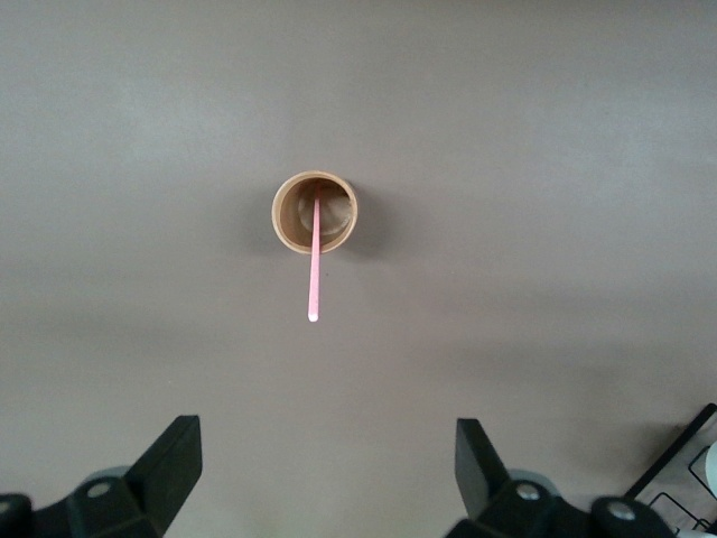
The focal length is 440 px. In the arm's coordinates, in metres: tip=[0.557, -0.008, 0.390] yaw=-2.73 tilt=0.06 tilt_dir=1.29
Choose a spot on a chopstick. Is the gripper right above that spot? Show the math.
Chopstick: pixel (315, 263)
Spot straight below the gripper: (360, 268)
Gap right in the picture ≈ -0.036 m
Gap up in the picture ≈ 0.029 m
Picture right, in the arm's axes = (cos(yaw), sin(yaw)) = (cos(-2.73), sin(-2.73)) = (-0.916, -0.400)
Picture up, in the arm's axes = (-sin(yaw), cos(yaw)) = (0.400, -0.916)
Move = gap right * picture right + gap up * picture up = -0.036 * (-0.916, -0.400) + 0.029 * (0.400, -0.916) = (0.045, -0.012) m
New position = tip + move = (0.557, -0.008) + (0.045, -0.012) = (0.602, -0.020) m
Length of the move = sqrt(0.045^2 + (-0.012)^2) = 0.047 m
Lined up (within 0.02 m)? 0.047 >= 0.02, so no
